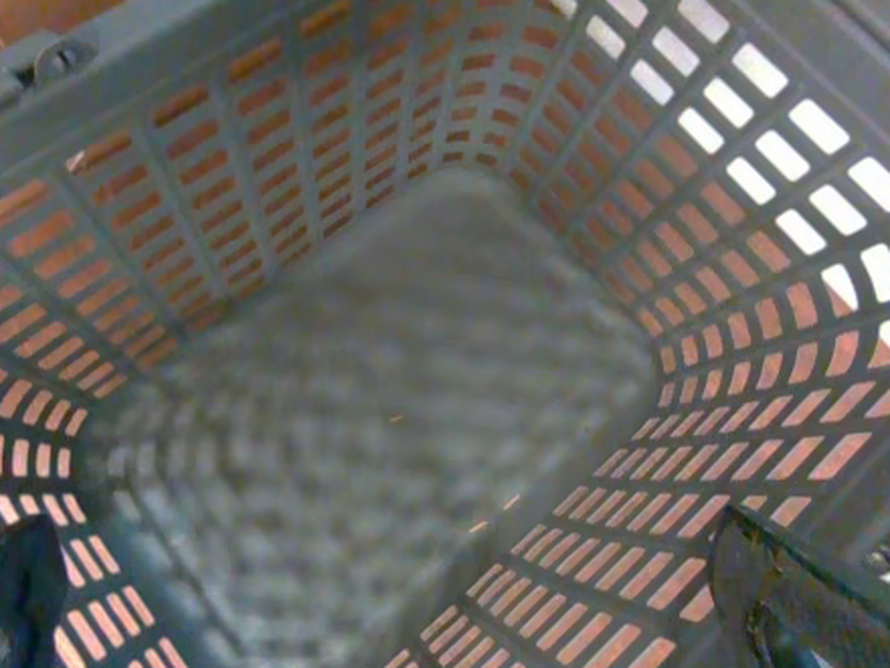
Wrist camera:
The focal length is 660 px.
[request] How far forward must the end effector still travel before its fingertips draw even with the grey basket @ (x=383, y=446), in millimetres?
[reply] 281 millimeters
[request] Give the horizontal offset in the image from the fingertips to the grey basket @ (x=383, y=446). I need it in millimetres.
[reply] left by 6 millimeters
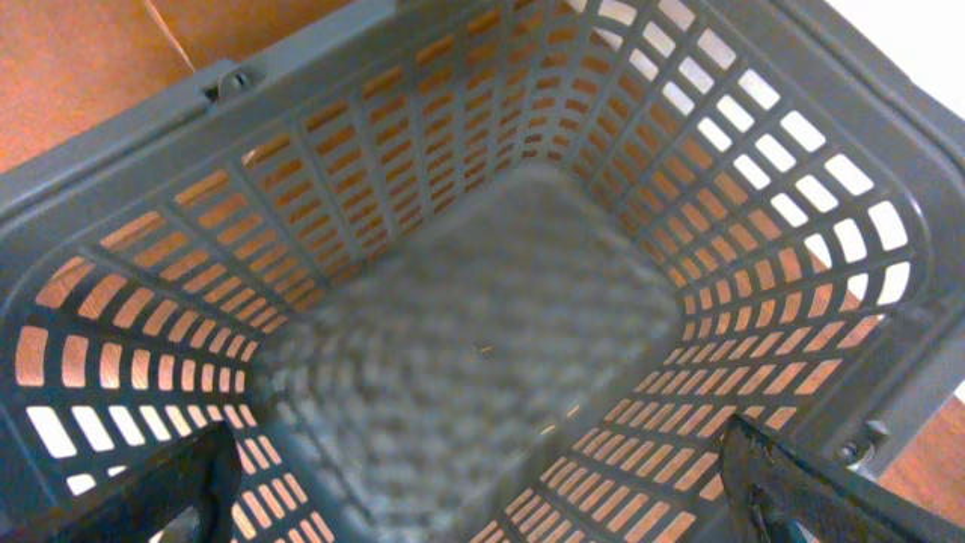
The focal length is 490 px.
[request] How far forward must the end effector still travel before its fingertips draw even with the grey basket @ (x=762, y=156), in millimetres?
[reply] 237 millimeters
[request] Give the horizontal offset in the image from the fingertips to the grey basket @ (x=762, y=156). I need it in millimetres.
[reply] right by 175 millimeters
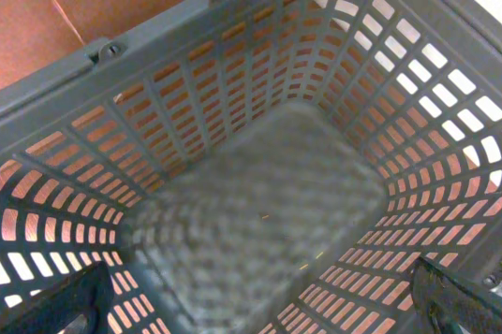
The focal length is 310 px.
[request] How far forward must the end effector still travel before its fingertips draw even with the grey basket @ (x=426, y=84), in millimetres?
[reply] 243 millimeters
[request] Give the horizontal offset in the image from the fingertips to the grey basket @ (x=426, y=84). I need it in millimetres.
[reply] right by 165 millimeters
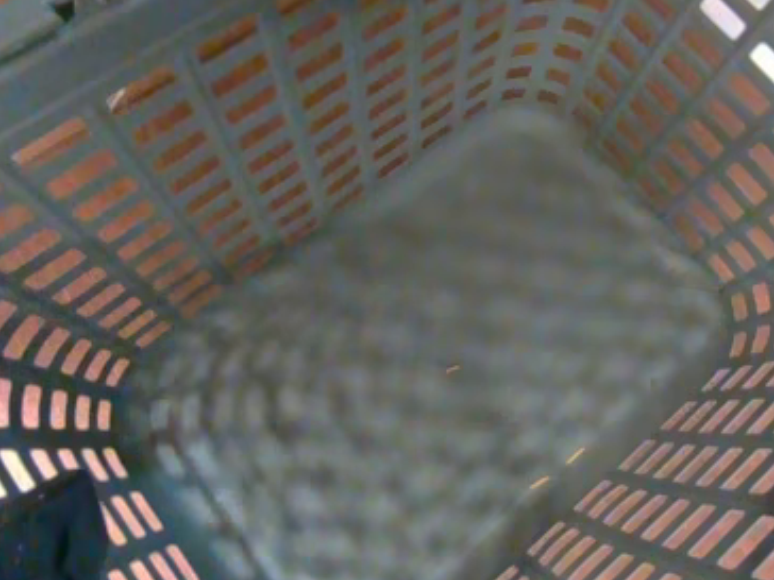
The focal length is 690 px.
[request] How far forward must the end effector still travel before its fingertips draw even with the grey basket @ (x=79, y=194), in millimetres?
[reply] 184 millimeters
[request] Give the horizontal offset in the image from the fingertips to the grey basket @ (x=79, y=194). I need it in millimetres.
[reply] left by 145 millimeters
